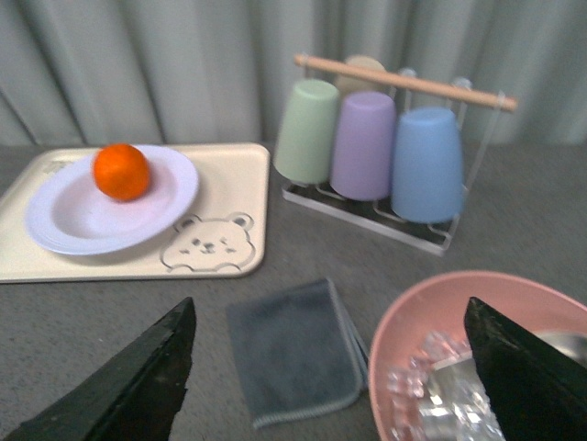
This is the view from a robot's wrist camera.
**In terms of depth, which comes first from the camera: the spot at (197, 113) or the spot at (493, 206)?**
The spot at (493, 206)

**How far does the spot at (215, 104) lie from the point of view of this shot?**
0.591 m

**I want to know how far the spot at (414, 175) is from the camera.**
0.391 m

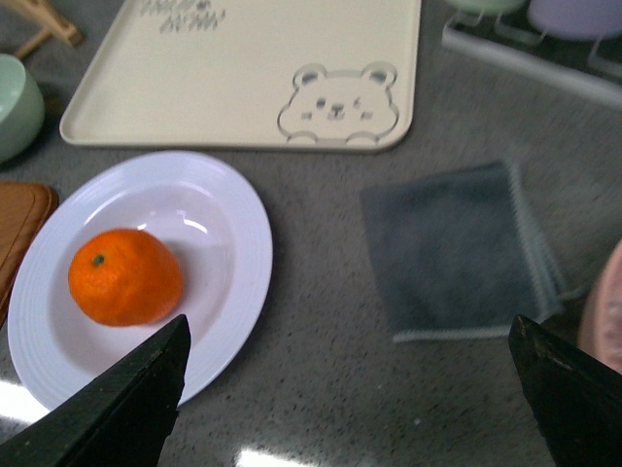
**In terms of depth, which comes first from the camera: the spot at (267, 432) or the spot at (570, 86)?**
The spot at (267, 432)

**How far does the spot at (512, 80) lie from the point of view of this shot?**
0.354 m

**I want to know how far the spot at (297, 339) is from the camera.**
0.287 m

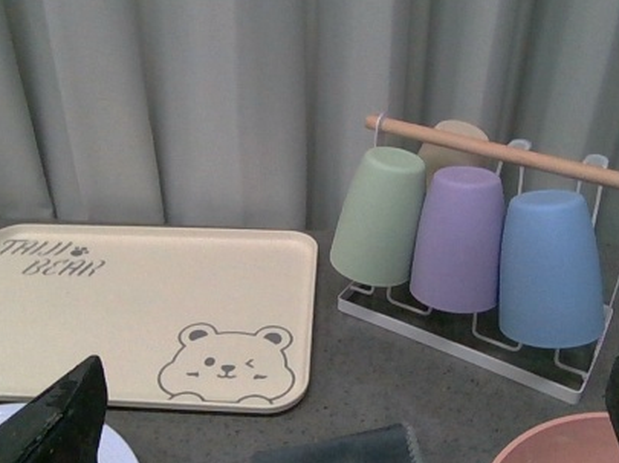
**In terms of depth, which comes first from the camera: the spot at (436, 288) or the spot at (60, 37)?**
The spot at (436, 288)

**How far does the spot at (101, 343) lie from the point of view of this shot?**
0.559 m

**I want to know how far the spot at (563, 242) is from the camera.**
0.455 m

